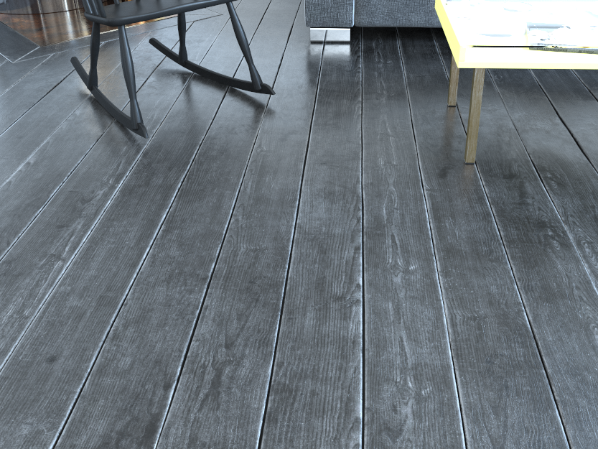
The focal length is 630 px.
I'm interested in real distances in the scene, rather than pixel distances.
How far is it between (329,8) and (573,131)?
4.08ft

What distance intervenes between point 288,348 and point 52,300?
548 mm

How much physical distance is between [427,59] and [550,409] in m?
1.80

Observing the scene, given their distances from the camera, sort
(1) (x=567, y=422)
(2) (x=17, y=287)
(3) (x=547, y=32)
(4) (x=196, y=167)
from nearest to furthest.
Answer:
(1) (x=567, y=422)
(2) (x=17, y=287)
(4) (x=196, y=167)
(3) (x=547, y=32)

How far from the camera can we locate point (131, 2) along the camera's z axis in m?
2.29

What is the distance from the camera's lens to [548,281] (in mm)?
1435

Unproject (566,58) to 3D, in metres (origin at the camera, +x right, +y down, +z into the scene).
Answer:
(0.72, -0.44, 1.63)

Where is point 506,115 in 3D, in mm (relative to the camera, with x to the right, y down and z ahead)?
(726, -379, 2157)

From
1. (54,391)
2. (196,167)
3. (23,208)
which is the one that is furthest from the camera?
(196,167)

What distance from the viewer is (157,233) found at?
1655 millimetres

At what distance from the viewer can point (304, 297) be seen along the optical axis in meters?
1.43

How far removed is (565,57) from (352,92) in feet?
2.93

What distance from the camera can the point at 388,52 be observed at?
2732 mm

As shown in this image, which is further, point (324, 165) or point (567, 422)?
point (324, 165)

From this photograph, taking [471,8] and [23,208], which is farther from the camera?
[471,8]

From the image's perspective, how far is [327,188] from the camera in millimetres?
1798

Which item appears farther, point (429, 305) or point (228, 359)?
point (429, 305)

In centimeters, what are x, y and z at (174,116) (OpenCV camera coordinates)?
(-44, -38, 223)

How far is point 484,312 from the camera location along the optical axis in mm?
1368

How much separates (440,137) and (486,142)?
0.48 feet

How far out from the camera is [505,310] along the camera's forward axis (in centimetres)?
137

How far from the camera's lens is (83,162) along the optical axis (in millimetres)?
1967

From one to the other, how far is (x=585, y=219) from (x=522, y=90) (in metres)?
0.87
